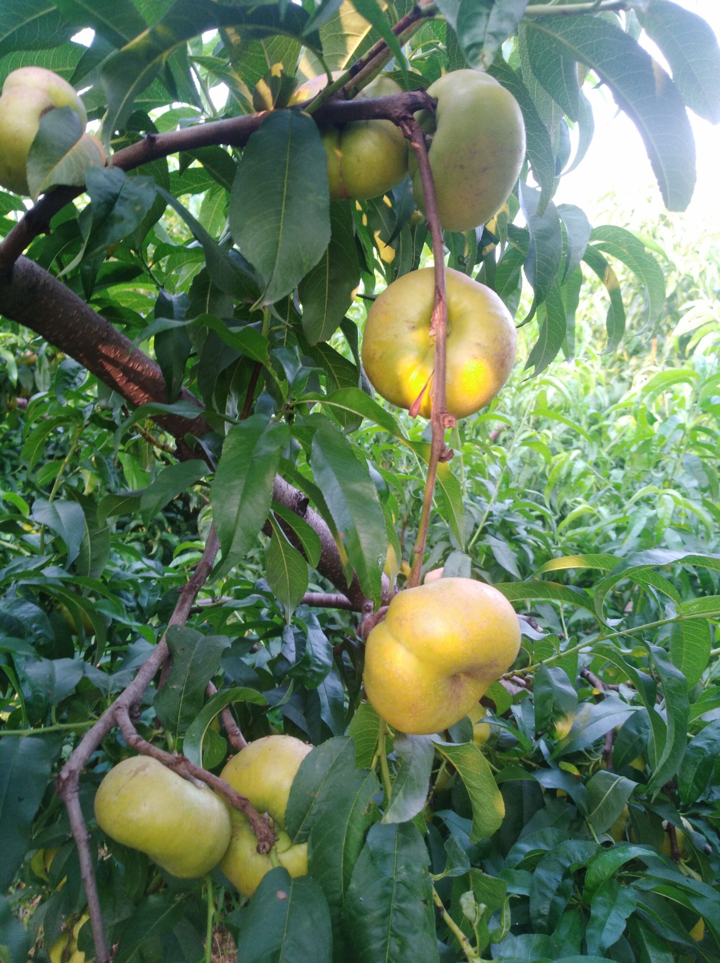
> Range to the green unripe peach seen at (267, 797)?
37.3 cm
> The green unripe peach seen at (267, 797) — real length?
7.6 cm
